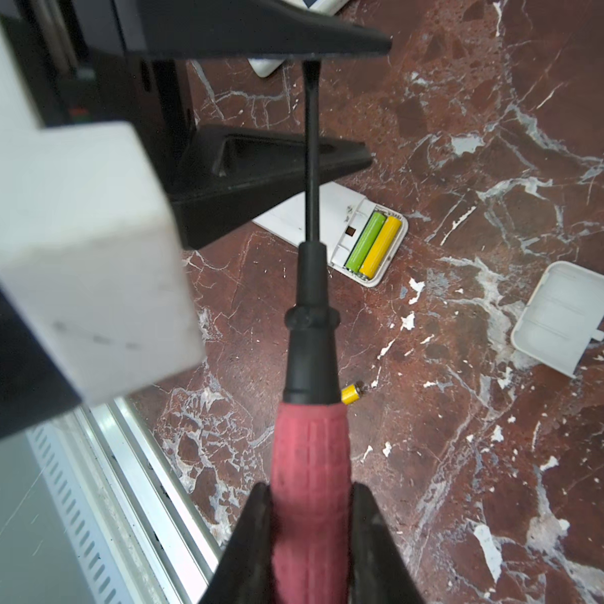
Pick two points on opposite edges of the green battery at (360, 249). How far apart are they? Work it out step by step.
Physical size ≈ 4.4 cm
Endpoints: (350, 270), (380, 213)
Size in pixels = √((380 − 350)² + (270 − 213)²) = 64 px
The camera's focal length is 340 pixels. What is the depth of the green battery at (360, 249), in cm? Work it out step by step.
Depth = focal length × physical size ÷ size in pixels = 340 × 4.4 ÷ 64 = 23.4 cm
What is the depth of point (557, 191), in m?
0.214
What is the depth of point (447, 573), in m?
0.205
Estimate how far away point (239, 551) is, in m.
0.069
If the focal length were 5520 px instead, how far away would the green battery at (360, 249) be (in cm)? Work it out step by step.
Depth = focal length × physical size ÷ size in pixels = 5520 × 4.4 ÷ 64 = 379.5 cm
